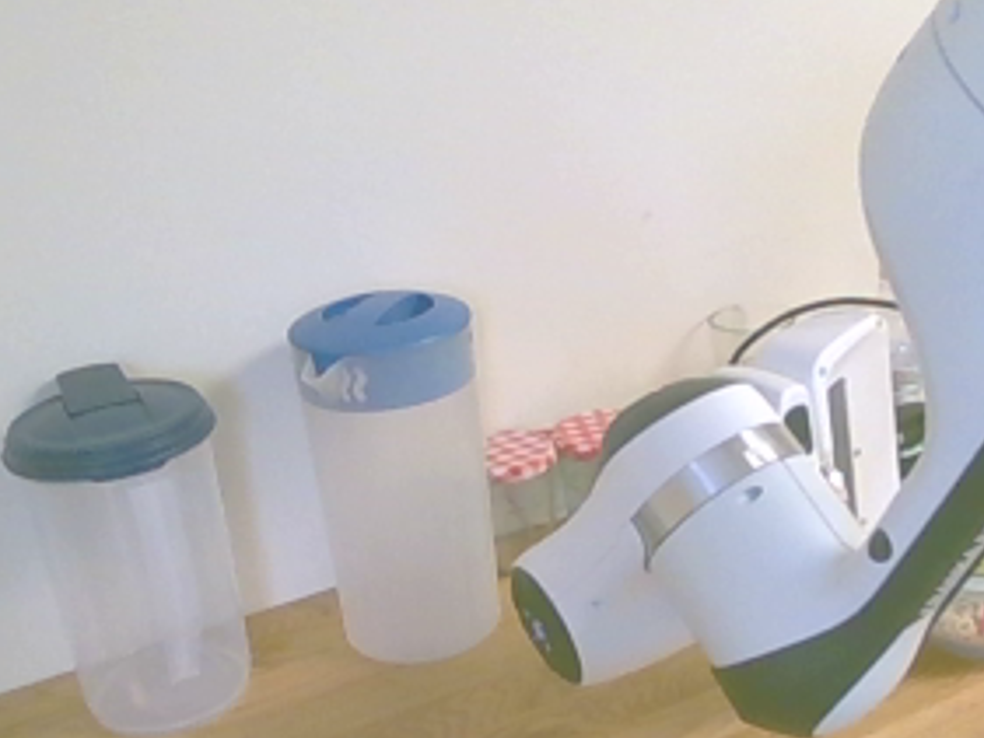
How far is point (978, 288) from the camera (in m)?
0.494
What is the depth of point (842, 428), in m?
0.794
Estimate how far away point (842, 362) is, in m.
0.770
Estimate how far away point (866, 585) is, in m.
0.585
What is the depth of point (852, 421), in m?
0.794
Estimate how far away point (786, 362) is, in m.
0.772
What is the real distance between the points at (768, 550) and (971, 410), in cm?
13.6
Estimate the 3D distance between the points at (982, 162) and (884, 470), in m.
0.370
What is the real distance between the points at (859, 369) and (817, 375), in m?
0.041
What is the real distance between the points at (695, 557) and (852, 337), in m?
0.202
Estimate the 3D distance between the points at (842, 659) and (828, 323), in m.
0.256
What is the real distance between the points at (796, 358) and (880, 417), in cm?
7.4
